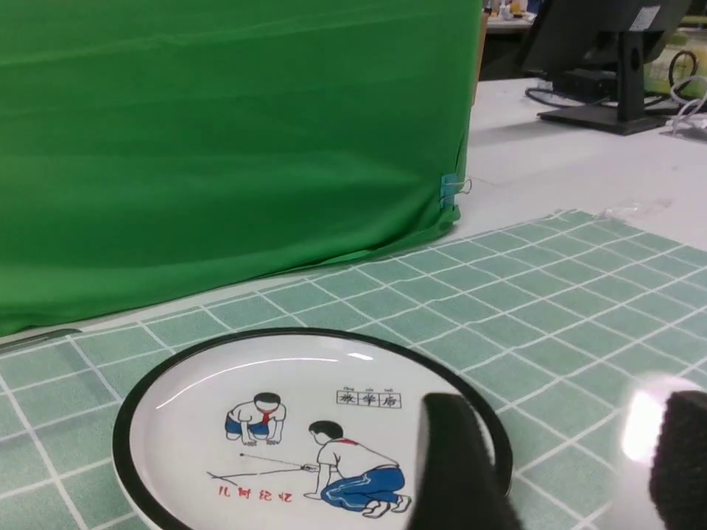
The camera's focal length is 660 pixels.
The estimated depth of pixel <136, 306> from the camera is 0.457 metres.
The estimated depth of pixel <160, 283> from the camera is 0.467 metres.
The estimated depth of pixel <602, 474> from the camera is 0.347 metres.
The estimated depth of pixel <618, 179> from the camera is 0.903 metres.
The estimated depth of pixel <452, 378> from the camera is 0.373 metres.
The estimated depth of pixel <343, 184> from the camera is 0.569 metres.
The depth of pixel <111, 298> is 0.444 metres.
